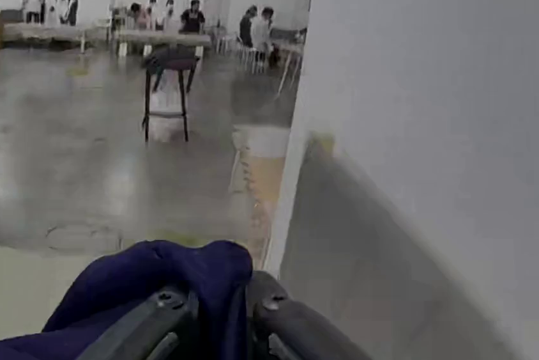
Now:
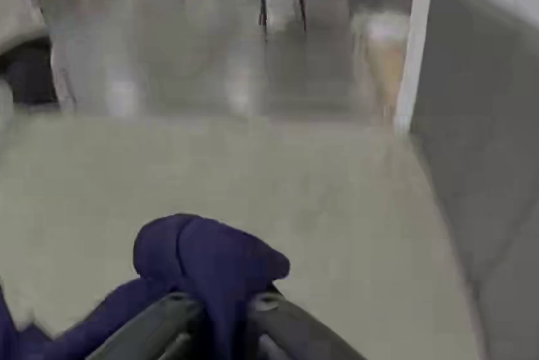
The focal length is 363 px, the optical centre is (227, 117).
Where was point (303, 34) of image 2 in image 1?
[184, 144]
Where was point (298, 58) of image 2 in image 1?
[177, 172]
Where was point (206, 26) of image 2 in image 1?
[88, 129]
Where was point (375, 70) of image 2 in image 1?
[253, 188]
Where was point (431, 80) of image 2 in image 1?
[298, 240]
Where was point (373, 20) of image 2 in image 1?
[254, 133]
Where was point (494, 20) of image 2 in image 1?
[358, 208]
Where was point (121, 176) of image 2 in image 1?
out of view
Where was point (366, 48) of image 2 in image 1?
[245, 163]
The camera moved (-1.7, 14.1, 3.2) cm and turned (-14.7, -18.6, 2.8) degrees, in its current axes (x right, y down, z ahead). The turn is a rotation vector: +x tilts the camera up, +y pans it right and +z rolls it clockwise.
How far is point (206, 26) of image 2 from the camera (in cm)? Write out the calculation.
Match in image 1: (88, 129)
Lens distortion: too large to triangulate
Depth ≈ 325.4 cm
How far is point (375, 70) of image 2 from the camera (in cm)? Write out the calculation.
Match in image 1: (253, 188)
Lens distortion: too large to triangulate
Depth ≈ 218.5 cm
